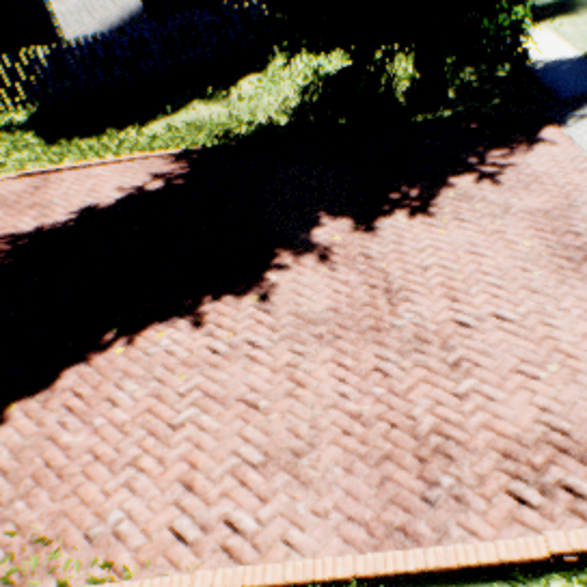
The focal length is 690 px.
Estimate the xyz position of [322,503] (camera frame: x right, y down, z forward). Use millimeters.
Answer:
(250, 1673, 5325)

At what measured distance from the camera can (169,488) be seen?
5.73m

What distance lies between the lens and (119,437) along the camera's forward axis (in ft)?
21.1

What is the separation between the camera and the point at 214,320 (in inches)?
315

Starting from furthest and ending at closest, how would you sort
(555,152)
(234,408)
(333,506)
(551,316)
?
(555,152), (551,316), (234,408), (333,506)

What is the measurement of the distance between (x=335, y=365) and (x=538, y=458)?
225 centimetres

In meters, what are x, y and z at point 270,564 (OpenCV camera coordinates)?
(-0.14, 1.95, 4.84)

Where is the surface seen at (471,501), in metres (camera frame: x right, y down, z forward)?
(1.38, 1.61, 5.11)

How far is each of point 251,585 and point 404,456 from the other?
1.68 metres

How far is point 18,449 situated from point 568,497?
15.8 ft

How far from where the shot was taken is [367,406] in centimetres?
627

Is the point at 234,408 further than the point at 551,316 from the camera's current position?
No

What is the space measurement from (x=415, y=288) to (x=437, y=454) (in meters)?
2.78

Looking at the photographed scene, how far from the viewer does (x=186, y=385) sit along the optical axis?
6.98 meters

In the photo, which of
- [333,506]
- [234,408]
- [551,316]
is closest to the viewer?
[333,506]

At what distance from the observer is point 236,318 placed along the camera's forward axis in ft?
26.2

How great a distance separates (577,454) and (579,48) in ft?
42.2

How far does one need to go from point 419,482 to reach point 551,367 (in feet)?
6.29

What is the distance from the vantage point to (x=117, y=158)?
45.0 ft

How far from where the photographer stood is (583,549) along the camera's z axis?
4.50m

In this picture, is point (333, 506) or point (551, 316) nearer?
point (333, 506)

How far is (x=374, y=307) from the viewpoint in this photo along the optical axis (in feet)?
25.5
